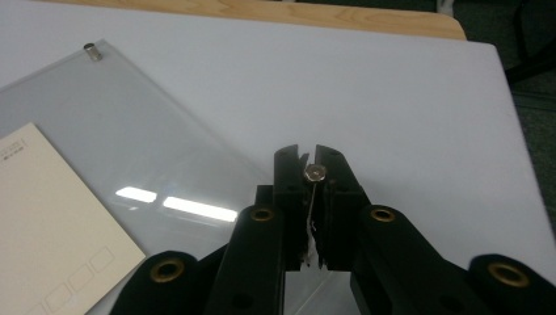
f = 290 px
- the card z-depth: 15.0 cm
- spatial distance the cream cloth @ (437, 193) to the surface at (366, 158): Not found
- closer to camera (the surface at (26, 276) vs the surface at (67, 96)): The surface at (26, 276)
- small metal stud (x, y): (315, 175)
